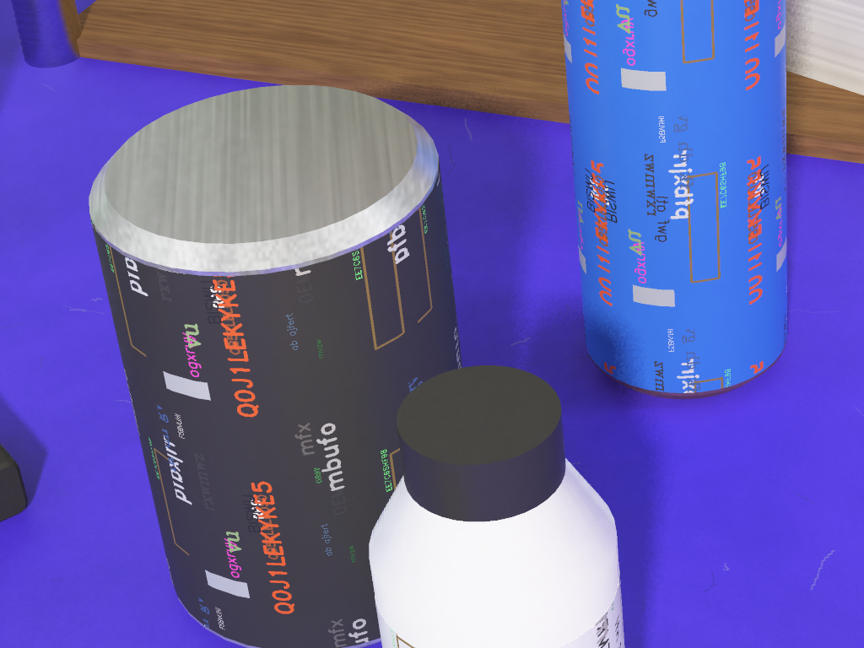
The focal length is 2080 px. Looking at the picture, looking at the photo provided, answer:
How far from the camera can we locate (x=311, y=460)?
1.422 ft

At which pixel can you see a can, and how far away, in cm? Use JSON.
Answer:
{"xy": [276, 343], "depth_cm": 41.6}

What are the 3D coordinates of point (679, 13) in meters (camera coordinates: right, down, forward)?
(0.056, -0.070, 0.469)

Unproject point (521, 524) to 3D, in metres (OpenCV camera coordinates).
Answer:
(0.016, 0.036, 0.373)

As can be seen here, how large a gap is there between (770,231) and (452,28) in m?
0.226

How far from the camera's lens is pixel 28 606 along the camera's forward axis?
19.41 inches

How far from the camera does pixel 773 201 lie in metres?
0.509

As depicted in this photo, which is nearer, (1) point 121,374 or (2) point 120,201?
(2) point 120,201

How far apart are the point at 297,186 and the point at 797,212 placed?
0.224 m

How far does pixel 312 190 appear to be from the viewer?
1.385ft

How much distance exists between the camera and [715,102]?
483 millimetres

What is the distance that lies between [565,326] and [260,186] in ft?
0.530

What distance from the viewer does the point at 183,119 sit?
0.453 meters

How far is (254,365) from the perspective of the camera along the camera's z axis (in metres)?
0.419

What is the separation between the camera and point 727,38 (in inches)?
18.69

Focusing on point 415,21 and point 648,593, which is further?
point 415,21

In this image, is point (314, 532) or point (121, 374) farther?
point (121, 374)

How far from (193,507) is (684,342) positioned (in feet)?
0.456
